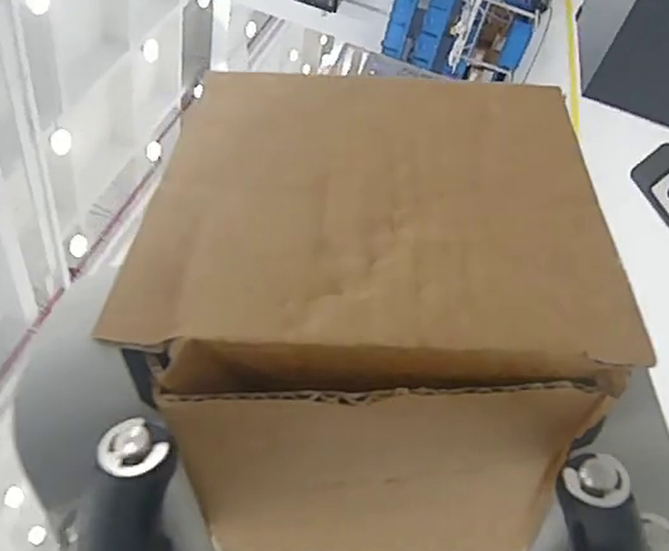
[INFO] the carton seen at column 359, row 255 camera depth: 104 millimeters
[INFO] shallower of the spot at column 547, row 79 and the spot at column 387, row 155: The spot at column 387, row 155
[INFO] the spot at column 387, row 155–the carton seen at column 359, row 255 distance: 29 millimeters
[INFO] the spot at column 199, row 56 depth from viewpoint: 7324 millimeters
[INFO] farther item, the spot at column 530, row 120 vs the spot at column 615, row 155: The spot at column 615, row 155
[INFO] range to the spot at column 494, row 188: 116 millimeters
